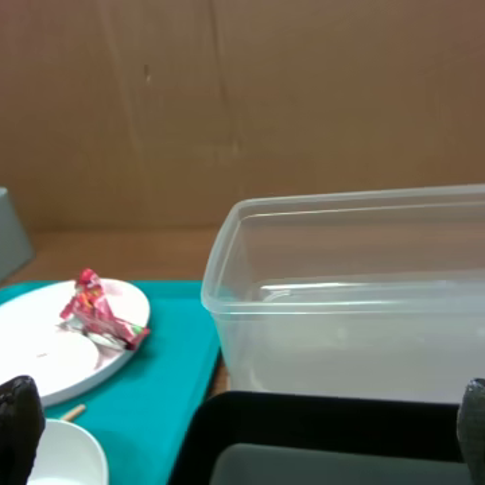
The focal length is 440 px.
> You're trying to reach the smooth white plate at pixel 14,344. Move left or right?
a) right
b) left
b)
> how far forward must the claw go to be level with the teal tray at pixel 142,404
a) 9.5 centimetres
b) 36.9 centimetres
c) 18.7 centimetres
c)
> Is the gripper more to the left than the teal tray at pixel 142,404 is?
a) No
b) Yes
a)
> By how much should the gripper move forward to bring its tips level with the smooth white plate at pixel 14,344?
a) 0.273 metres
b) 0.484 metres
a)
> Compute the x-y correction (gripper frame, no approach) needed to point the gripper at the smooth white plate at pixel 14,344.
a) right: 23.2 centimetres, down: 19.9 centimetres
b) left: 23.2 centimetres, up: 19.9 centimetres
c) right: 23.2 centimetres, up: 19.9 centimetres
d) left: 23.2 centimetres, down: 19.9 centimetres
d)
